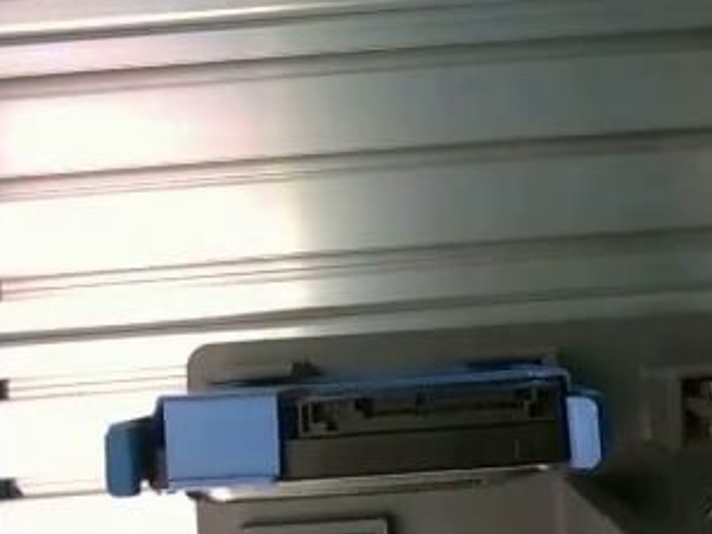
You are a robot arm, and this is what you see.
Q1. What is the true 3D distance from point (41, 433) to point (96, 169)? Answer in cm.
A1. 10.7

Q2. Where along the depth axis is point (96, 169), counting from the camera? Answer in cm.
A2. 38.7

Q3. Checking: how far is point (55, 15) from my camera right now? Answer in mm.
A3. 394

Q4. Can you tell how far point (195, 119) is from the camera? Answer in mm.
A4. 384

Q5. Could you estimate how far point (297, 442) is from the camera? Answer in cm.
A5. 21.7

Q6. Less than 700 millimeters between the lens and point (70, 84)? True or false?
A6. True

